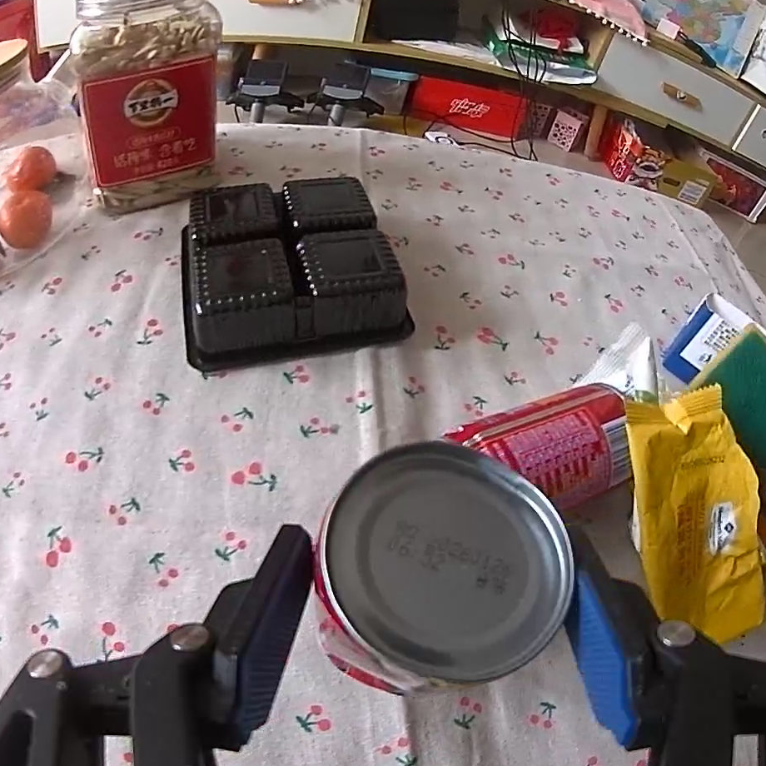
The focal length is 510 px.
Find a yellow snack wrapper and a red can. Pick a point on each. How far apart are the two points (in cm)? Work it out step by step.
Yellow snack wrapper: at (698, 490), depth: about 18.7 cm
Red can: at (568, 438), depth: about 19.4 cm
Difference in the image plane: about 6.0 cm
Depth difference = 19.4 - 18.7 = 0.7 cm
Straight-line distance = sqrt(difference in the image plane^2 + depth difference^2) = sqrt(6.0^2 + 0.7^2) = 6.0 cm
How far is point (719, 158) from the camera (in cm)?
118.8
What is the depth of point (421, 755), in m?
0.154
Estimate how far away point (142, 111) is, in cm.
22.3
